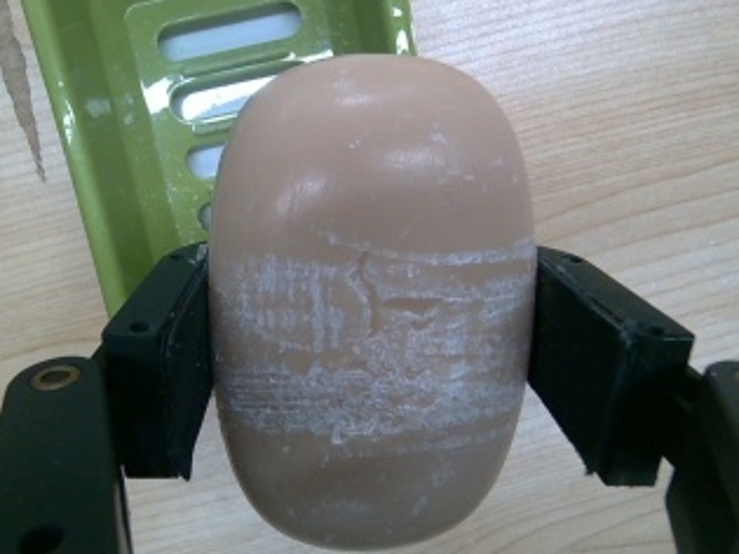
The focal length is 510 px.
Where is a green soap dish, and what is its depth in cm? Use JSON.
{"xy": [160, 57], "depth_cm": 15.2}
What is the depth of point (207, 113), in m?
0.157
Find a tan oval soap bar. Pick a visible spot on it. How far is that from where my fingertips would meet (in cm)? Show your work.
Where the fingertips would meet: pixel (363, 301), depth ≈ 11.2 cm
Tan oval soap bar: pixel (374, 240), depth ≈ 7.7 cm
Forward = object depth - fingertip depth = 7.7 - 11.2 = -3.5 cm
Right of the fingertips ≈ -0.2 cm
Down from the fingertips ≈ -1.1 cm
Straight-line distance = √(forward² + right² + down²) = √((-3.5)² + (-0.2)² + (-1.1)²) = 3.7 cm
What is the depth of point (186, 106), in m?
0.156
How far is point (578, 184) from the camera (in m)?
0.169
